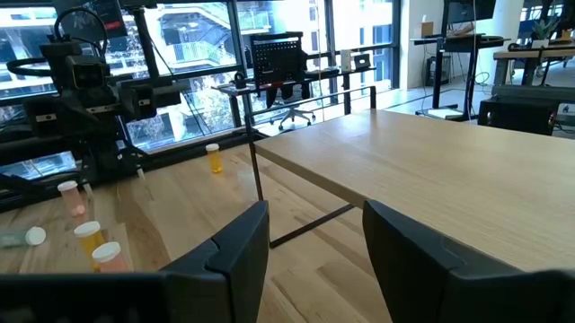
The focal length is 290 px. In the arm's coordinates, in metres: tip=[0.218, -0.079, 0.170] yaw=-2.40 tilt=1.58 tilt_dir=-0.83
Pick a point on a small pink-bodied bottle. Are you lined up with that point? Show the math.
Small pink-bodied bottle: pixel (106, 255)
Going straight down, the gripper lands: below the picture
Error right in the picture ≈ -0.222 m
Error up in the picture ≈ 0.154 m
Picture right, in the arm's axes = (cos(yaw), sin(yaw)) = (cos(-2.40), sin(-2.40)) = (-0.737, -0.675)
Picture up, in the arm's axes = (-sin(yaw), cos(yaw)) = (0.675, -0.737)
Move = error right × picture right + error up × picture up = -0.222 × (-0.737, -0.675) + 0.154 × (0.675, -0.737) = (0.268, 0.036) m
Goal = tip + move = (0.218, -0.079) + (0.268, 0.036) = (0.486, -0.043) m
Distance to move = √(0.268² + 0.036²) = 0.270 m
Lined up (within 0.02 m)? 0.270 ≥ 0.02, so no
